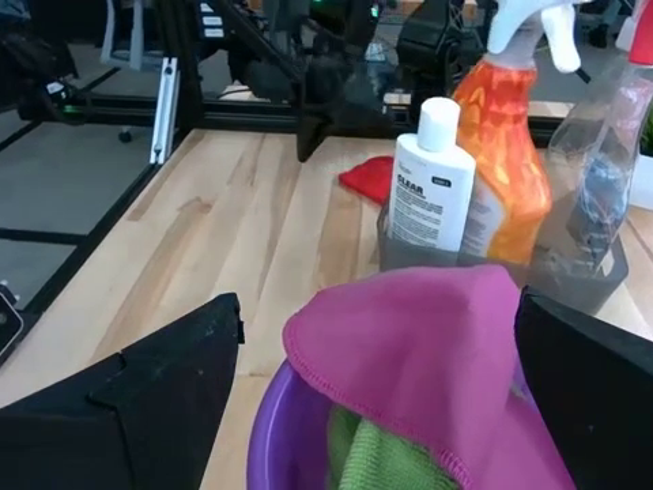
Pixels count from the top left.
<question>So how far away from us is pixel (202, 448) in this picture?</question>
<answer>85 mm.</answer>
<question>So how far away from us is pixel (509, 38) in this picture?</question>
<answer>305 mm.</answer>
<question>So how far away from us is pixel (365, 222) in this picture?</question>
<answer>502 mm.</answer>
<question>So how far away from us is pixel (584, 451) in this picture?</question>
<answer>79 mm.</answer>
